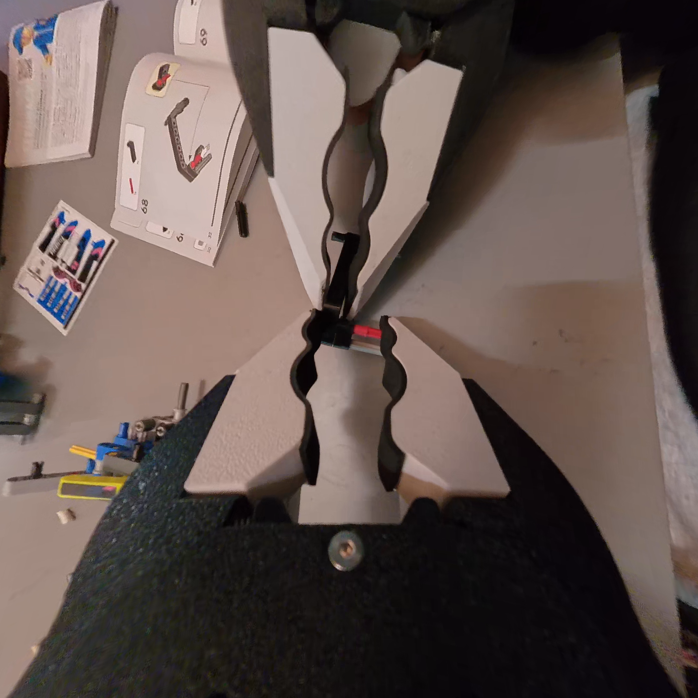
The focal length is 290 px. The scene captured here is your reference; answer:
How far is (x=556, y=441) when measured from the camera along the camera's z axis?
5.49 inches

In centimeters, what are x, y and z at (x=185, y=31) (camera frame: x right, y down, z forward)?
(-12.1, -23.5, 21.7)

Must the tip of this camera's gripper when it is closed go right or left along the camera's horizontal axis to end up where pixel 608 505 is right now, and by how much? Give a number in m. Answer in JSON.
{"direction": "right", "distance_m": 0.117}

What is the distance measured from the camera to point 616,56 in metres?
0.149

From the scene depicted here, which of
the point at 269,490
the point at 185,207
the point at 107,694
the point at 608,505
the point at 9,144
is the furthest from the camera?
the point at 9,144

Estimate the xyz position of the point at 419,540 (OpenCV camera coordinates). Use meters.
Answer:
(0.012, 0.034, 0.051)

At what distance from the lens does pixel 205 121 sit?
0.190m

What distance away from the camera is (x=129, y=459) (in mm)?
154

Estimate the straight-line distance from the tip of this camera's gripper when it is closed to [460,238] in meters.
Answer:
0.077

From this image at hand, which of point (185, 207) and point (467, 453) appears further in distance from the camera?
point (185, 207)

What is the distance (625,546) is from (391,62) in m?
0.225

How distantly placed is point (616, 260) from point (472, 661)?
0.569 ft

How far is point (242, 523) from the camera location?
2.48 inches

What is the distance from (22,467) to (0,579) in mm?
83

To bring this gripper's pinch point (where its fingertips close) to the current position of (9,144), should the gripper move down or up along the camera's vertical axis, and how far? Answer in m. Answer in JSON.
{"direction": "up", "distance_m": 0.169}

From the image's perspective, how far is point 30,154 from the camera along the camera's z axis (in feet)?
0.837

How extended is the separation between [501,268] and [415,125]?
0.271 feet

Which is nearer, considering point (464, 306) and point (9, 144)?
point (464, 306)

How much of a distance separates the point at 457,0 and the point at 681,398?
0.222 meters

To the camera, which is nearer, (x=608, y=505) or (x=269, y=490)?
(x=269, y=490)

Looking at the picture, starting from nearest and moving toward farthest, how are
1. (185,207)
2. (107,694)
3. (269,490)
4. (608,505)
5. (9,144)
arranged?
(107,694), (269,490), (608,505), (185,207), (9,144)

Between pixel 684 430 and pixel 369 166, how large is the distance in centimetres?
24.1

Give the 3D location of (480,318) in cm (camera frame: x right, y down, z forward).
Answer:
(6.9, -1.6, 15.4)

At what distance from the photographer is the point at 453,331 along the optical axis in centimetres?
15.6

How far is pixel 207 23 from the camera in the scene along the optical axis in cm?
21.0

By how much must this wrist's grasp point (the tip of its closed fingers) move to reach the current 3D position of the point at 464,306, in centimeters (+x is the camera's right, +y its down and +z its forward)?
(6.2, -0.8, 0.4)

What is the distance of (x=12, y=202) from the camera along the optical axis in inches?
10.19
